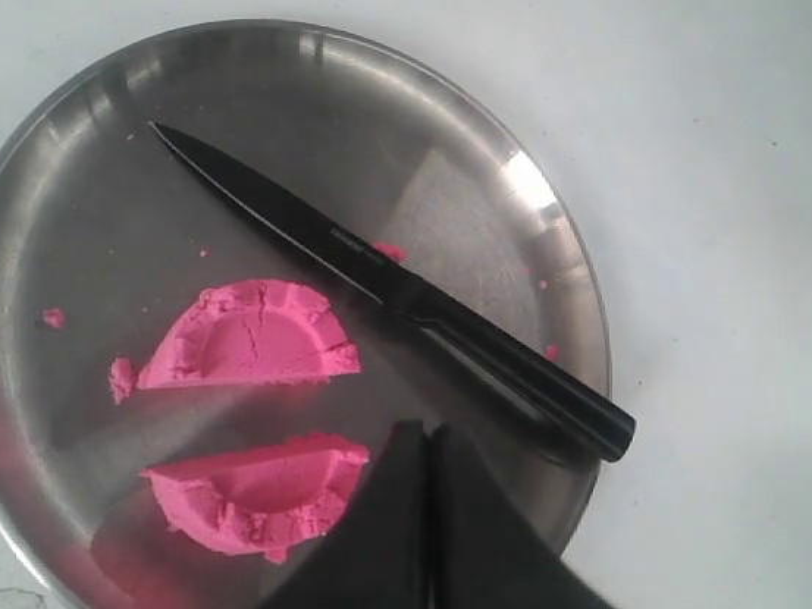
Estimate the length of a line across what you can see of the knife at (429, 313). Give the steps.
True span ≈ 22.9 cm
Edge pixels: (154, 130), (627, 445)
Span in pixels = √((627 - 154)² + (445 - 130)²) = 568 px
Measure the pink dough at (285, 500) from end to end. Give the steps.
True span ≈ 6.0 cm
Edge pixels: (171, 524), (354, 486)
Span in pixels = √((354 - 171)² + (524 - 486)²) = 187 px
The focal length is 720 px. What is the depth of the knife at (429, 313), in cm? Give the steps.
Distance = focal length × true span / span in pixels = 720 × 22.9 / 568 = 29.0 cm
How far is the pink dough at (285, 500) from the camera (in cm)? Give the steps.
Distance = focal length × true span / span in pixels = 720 × 6.0 / 187 = 23.1 cm
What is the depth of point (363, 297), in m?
0.304
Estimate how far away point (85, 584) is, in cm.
22.2
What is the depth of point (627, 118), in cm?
41.6
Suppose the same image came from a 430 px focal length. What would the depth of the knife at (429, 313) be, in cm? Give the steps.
Distance = focal length × true span / span in pixels = 430 × 22.9 / 568 = 17.3 cm
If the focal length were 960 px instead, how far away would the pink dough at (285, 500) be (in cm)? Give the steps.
Distance = focal length × true span / span in pixels = 960 × 6.0 / 187 = 30.8 cm
